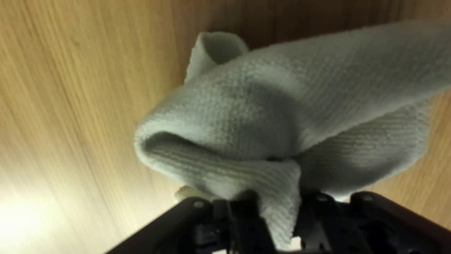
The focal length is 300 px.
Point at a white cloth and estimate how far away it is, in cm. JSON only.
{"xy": [234, 116], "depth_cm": 12.1}
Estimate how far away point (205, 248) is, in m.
0.123
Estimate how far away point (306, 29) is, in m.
0.150
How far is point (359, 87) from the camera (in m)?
0.107
